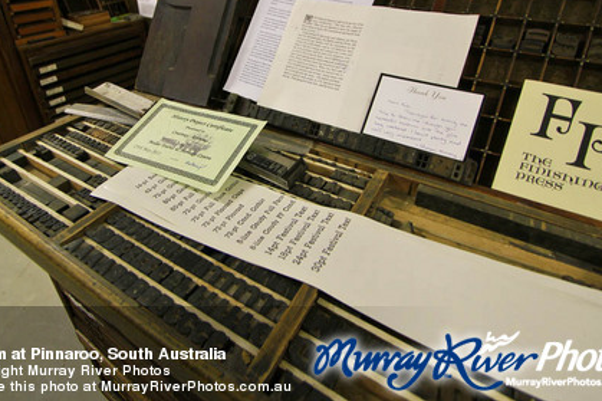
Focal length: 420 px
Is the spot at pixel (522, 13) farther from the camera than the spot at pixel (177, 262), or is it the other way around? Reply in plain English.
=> The spot at pixel (522, 13), by depth.
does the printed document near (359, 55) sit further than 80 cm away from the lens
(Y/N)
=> N.
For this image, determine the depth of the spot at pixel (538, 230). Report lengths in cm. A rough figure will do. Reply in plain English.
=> About 47 cm.
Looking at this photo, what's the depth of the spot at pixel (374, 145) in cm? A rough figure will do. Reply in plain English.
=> Approximately 56 cm.
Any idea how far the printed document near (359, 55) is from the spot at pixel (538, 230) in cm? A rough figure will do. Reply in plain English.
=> Close to 29 cm.
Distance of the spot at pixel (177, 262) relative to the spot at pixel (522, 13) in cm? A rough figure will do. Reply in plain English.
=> I get 51 cm.
